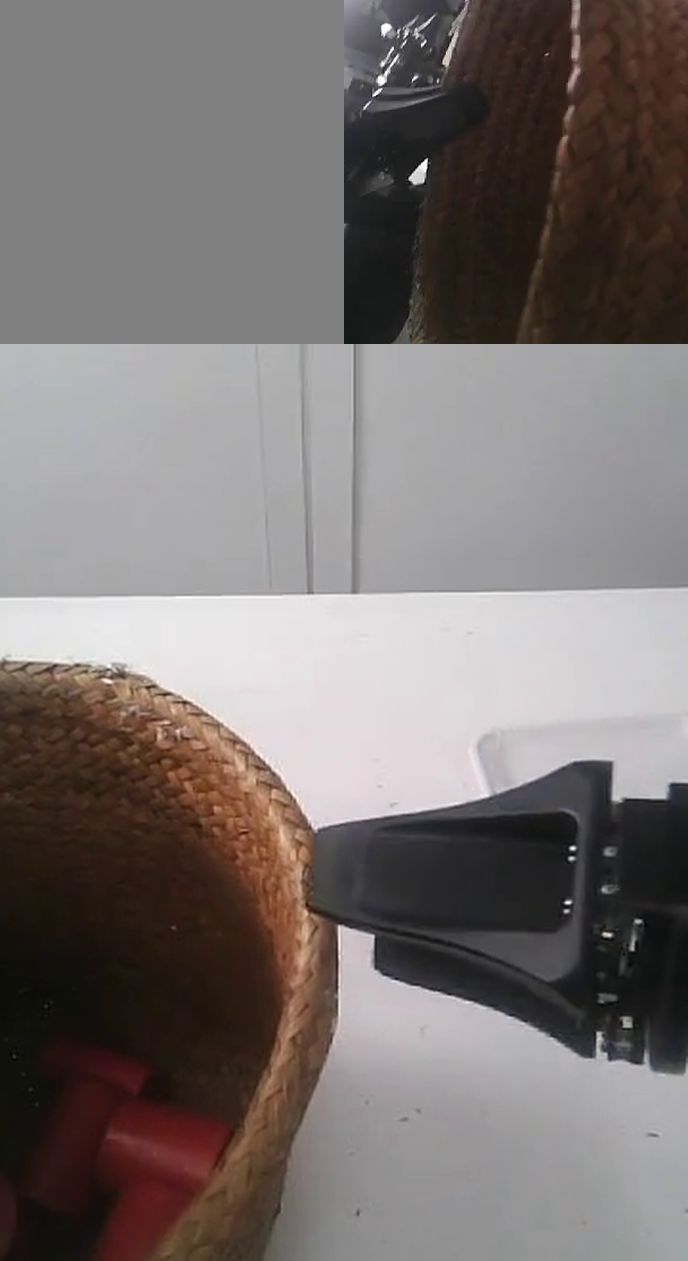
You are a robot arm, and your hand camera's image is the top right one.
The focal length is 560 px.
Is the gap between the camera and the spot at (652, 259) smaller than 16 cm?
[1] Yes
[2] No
[1] Yes
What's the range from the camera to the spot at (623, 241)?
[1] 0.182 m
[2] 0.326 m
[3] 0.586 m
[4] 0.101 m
[4] 0.101 m
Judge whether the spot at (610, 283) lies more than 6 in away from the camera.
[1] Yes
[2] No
[2] No
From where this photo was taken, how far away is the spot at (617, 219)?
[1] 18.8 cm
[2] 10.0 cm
[2] 10.0 cm
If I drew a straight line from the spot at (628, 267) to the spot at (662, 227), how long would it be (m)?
0.009 m.
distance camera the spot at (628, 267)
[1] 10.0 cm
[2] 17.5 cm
[1] 10.0 cm
